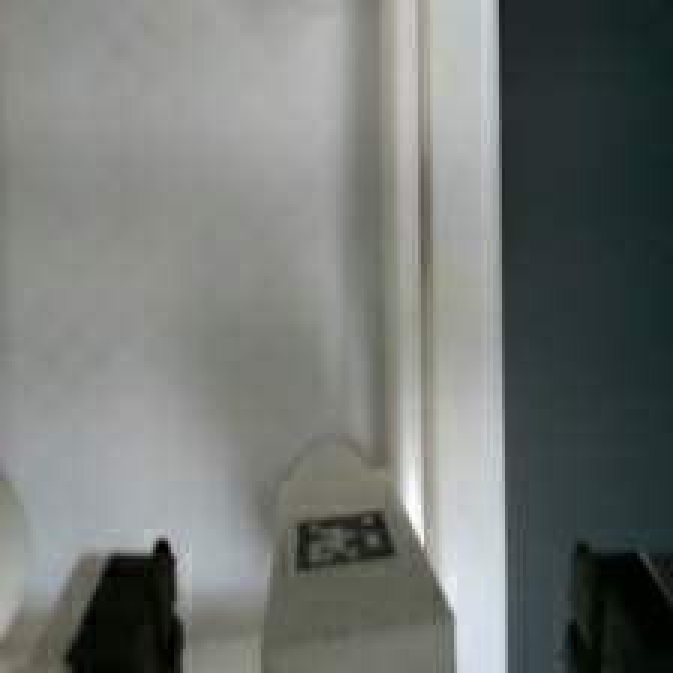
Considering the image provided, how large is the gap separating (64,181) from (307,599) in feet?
0.389

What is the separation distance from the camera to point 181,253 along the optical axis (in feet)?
0.507

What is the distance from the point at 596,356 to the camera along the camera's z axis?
0.172 metres

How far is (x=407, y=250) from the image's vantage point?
136 mm

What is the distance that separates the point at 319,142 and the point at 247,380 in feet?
0.166

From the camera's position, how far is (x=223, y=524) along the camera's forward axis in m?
0.157

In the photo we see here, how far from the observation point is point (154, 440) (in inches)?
6.07

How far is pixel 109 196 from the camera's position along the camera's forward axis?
0.499 feet

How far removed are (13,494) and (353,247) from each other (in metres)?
0.116

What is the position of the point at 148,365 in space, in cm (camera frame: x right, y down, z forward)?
(-6.2, 0.6, 15.4)

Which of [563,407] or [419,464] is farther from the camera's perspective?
[563,407]

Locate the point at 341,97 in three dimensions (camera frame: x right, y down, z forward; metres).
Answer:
(0.000, -0.044, 0.159)

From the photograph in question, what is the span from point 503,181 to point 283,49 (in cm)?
8.0

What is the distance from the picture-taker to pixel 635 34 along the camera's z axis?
171 millimetres

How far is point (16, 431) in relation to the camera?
150mm

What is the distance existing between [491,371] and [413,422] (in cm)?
2.5

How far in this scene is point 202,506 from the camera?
0.156 m

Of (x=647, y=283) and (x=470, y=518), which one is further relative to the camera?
(x=647, y=283)

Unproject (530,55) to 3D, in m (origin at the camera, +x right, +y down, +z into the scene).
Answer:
(0.066, -0.054, 0.167)

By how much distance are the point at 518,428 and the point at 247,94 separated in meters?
0.114
